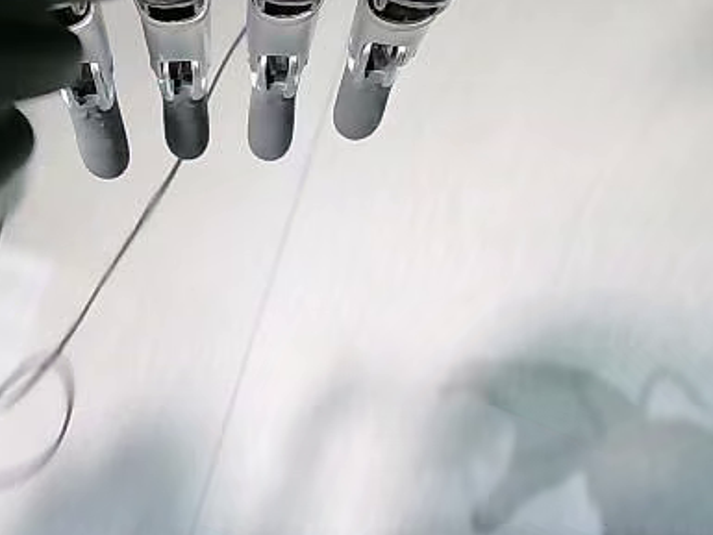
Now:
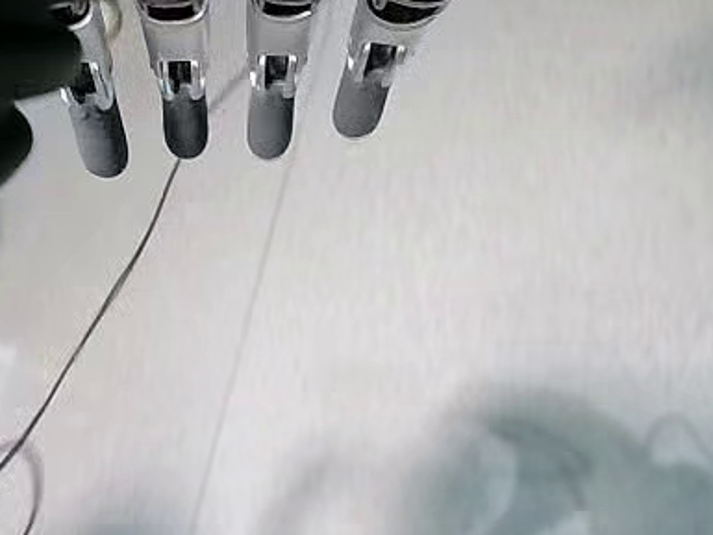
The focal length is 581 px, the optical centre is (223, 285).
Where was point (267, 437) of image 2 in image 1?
[296, 363]
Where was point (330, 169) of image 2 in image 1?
hidden
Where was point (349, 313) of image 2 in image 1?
[387, 244]
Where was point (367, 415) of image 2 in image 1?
[399, 346]
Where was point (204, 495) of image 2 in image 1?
[231, 415]
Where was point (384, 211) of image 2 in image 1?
[432, 140]
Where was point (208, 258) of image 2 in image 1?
[244, 184]
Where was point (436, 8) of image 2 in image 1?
on the gripper
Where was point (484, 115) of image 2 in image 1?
[549, 39]
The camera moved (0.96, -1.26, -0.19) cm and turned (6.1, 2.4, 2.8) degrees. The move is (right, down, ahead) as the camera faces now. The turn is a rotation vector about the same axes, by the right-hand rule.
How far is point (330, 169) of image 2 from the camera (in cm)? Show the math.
In image 1: hidden, so can't triangulate
Depth ≈ 57.7 cm
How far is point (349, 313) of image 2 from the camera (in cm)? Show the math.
In image 1: (387, 244)
Lens distortion: small
Without the rotation = (387, 244) rotated by (-6.1, -2.4, -2.8) degrees = (360, 299)
Disparity in y = 299 - 313 = -14 px
Pixels from centre = 299 - 285 = 14 px
Depth = (focal length * move down - pixels from centre * move ahead) / disparity = (581 * (-1.26) - 14 * (-0.19)) / (-14) = (-732.06 - (-2.66)) / (-14) = -729.4 / (-14) = 52.1 cm
